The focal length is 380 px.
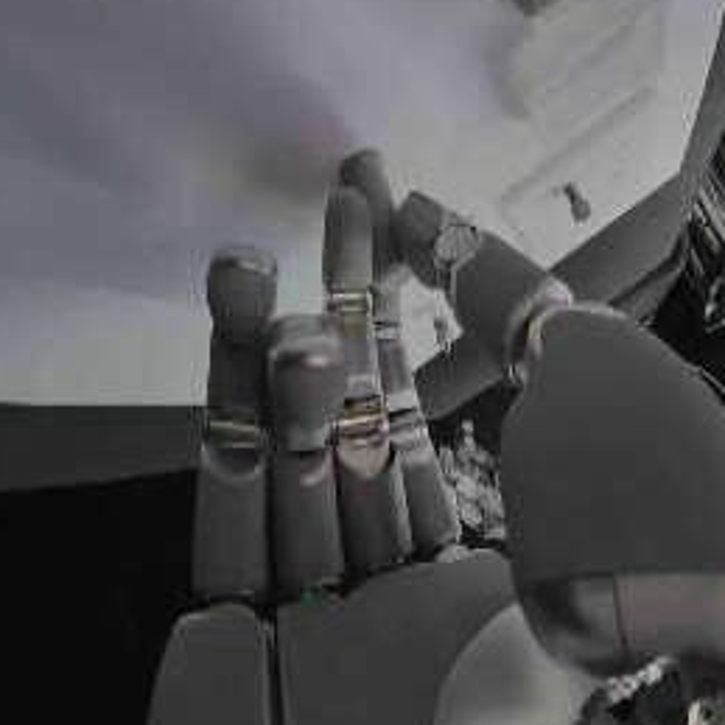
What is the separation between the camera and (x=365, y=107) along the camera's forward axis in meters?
0.114

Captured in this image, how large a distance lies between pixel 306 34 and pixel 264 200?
51mm

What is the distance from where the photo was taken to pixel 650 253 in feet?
1.517

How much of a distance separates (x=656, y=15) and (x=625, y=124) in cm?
8.1

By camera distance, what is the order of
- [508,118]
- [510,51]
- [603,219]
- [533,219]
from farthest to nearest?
1. [603,219]
2. [533,219]
3. [508,118]
4. [510,51]

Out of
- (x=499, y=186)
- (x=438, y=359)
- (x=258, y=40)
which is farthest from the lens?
(x=438, y=359)

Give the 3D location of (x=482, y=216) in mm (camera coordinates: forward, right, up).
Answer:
(206, 69, 69)

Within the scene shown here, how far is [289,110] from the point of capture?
104 mm

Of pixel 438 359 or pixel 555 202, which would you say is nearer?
pixel 555 202

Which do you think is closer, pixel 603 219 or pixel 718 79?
pixel 718 79

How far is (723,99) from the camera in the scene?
0.168 metres

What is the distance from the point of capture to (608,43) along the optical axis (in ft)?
0.348

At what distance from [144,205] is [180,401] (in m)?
0.159

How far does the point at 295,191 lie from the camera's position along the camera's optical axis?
131 millimetres

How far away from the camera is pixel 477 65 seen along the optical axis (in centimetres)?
11.6

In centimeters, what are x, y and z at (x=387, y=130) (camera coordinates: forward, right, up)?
(12.6, 0.7, 6.7)

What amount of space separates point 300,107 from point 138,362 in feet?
0.470

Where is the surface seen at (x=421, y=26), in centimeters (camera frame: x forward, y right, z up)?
(9.7, 1.3, 8.2)

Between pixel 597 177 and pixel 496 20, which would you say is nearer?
pixel 496 20

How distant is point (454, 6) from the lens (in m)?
0.094

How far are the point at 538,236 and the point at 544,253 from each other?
42 mm

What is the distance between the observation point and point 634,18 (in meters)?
0.094

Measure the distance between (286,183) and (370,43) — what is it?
4.7 centimetres
